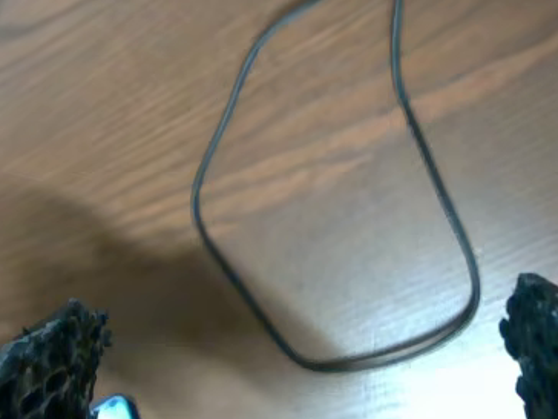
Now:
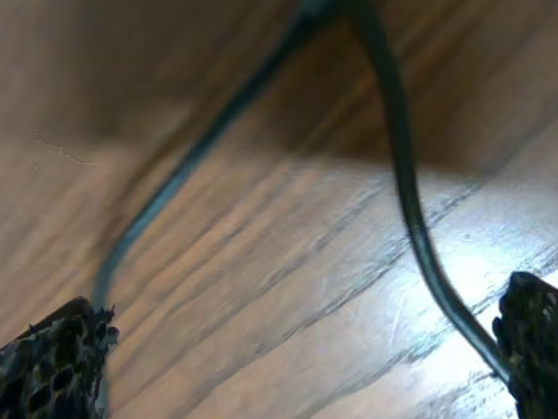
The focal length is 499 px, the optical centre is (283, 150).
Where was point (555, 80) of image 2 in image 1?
[474, 1]
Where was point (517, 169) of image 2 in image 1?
[450, 36]
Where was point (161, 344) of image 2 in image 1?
[268, 88]
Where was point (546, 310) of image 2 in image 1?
on the gripper
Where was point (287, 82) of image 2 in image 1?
out of view
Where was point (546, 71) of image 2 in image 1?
out of view
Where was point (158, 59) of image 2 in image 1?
out of view
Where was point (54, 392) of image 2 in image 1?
on the gripper
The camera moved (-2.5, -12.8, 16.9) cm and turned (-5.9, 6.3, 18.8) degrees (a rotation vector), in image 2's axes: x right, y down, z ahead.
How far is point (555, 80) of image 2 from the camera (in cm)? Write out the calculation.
In image 1: (474, 1)
Lens distortion: small
Corrected for the turn = (474, 1) rotated by (5.9, -6.3, -18.8) degrees = (355, -97)
Disparity in x = 355 − 555 = -200 px
Pixels from centre = 355 − 283 = 72 px
Depth = (focal length × move right − pixels from centre × move ahead) / disparity = (499 × (-2.5) − 72 × 16.9) / (-200) = (-1247.5 − 1216.8) / (-200) = -2464.3 / (-200) = 12.3 cm
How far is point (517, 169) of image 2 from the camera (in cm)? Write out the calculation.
In image 1: (450, 36)
Lens distortion: small
Corrected for the turn = (450, 36) rotated by (5.9, -6.3, -18.8) degrees = (343, -55)
Disparity in y = -55 − 169 = -224 px
Pixels from centre = -55 − 150 = -205 px
Depth = (focal length × move down − pixels from centre × move ahead) / disparity = (499 × (-12.8) − (-205) × 16.9) / (-224) = (-6387.2 − (-3464.5)) / (-224) = -2922.7 / (-224) = 13.0 cm
